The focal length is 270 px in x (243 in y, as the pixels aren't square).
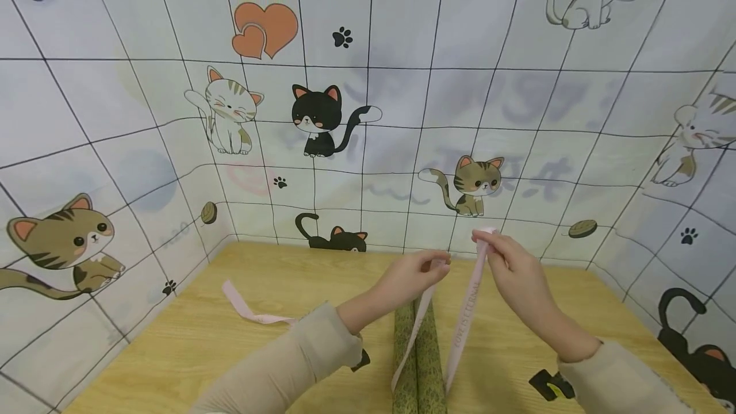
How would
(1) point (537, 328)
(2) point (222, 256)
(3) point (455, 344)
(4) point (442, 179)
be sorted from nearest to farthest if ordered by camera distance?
(1) point (537, 328)
(3) point (455, 344)
(4) point (442, 179)
(2) point (222, 256)

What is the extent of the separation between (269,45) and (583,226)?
2.634 feet

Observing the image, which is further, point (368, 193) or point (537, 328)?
point (368, 193)

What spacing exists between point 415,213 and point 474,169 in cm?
17.9

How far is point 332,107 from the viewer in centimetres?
56.7

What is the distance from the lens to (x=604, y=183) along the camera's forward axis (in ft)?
1.94

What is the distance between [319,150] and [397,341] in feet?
1.51

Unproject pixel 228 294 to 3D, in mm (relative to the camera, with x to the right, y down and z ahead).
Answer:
(-299, 214, 605)

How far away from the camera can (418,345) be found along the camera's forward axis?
0.47m

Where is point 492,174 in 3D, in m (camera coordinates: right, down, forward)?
(0.293, -0.083, 0.618)

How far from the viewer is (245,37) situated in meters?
0.48

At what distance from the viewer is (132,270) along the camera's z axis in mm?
495

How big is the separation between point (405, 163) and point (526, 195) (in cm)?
29.7

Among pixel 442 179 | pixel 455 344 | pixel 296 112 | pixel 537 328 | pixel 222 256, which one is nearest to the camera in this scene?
pixel 537 328

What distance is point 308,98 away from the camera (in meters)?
0.56

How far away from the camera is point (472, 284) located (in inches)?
15.03

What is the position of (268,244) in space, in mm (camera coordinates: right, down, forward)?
(-273, 117, 784)

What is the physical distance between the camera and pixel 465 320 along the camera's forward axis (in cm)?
38.8

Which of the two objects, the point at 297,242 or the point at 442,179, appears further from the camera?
the point at 297,242

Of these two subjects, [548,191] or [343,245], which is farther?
[343,245]

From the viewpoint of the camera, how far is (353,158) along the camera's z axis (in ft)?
2.04

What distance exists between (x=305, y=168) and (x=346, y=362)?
46.5 centimetres

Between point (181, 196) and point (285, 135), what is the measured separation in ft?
0.86
